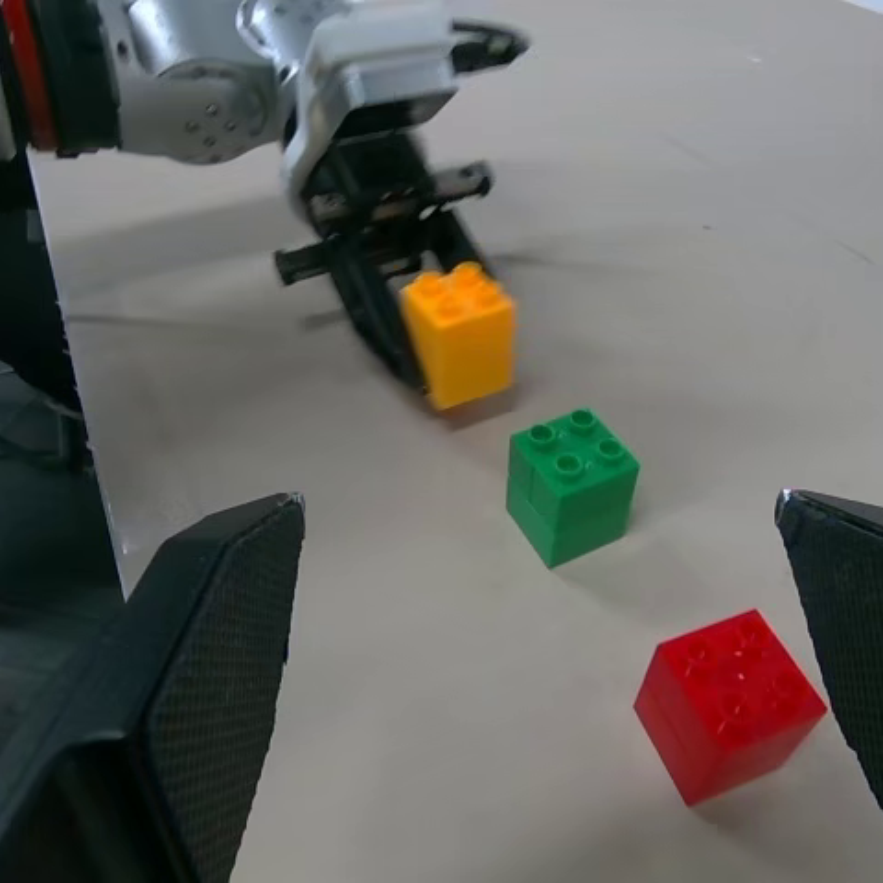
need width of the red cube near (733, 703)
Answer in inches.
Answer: about 1.7 inches
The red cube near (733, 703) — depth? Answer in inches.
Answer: about 6.8 inches
